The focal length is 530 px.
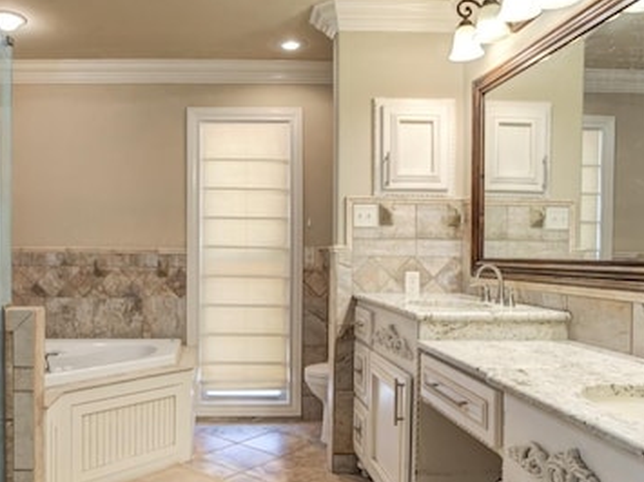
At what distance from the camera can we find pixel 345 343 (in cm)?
278

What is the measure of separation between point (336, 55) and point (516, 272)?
55.1 inches

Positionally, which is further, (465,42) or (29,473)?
(465,42)

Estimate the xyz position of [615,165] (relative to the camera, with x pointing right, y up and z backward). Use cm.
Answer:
(89, 23, -188)

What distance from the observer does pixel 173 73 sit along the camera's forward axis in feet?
11.5

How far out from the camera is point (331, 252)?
9.32 ft

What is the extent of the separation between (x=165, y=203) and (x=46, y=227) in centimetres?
84

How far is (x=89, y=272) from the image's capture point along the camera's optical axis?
3378mm

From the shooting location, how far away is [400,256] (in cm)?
286

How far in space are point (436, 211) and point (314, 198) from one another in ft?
3.38

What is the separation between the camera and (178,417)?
276 cm

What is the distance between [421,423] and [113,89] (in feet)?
9.40

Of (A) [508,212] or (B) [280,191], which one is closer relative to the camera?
(A) [508,212]

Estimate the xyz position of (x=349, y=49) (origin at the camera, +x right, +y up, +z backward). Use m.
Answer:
(0.12, 0.98, -2.84)

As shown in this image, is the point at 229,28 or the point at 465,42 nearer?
the point at 465,42

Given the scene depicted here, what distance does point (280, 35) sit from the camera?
3.12 meters

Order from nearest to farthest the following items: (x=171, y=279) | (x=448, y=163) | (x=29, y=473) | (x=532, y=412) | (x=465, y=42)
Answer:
1. (x=532, y=412)
2. (x=29, y=473)
3. (x=465, y=42)
4. (x=448, y=163)
5. (x=171, y=279)

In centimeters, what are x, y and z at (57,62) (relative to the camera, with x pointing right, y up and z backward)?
(-177, 120, -335)

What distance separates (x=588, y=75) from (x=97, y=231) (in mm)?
2836

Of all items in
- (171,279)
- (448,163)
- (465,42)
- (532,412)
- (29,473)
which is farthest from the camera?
(171,279)

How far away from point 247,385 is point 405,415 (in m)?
1.86

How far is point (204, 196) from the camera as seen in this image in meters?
3.63

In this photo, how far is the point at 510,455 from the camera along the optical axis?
1.30 m
